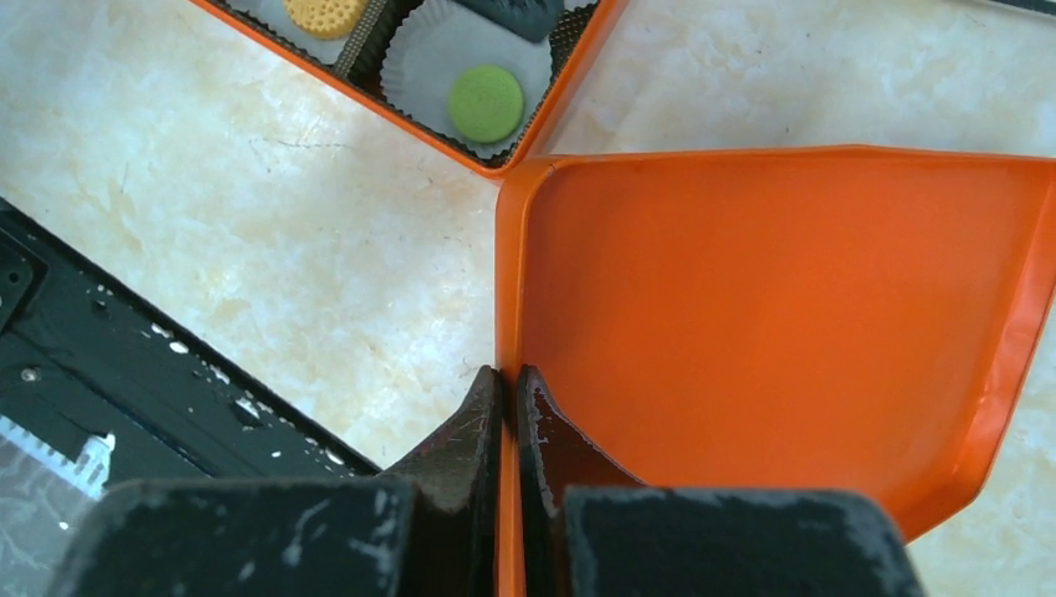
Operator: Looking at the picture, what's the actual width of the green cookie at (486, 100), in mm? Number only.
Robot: 43
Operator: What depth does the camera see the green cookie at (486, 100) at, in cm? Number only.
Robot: 31.0
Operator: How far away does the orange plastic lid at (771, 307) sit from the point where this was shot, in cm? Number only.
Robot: 18.5
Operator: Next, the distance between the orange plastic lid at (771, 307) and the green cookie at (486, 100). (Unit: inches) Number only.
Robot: 8.0
